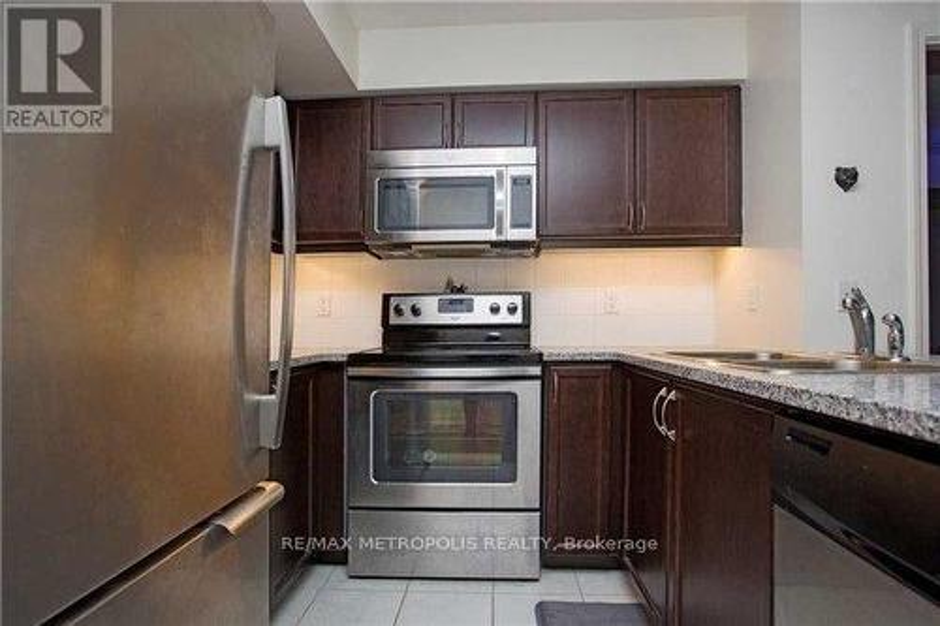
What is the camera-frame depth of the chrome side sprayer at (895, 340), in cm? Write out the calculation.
Edges: (891, 313), (899, 362)
Actual span across the view ≈ 13.5 cm
Span in the image = √((899 − 891)² + (362 − 313)²) = 50 px
Focal length ≈ 570 px
Depth = focal length × actual span ÷ span in the image = 570 × 13.5 ÷ 50 = 153.9 cm
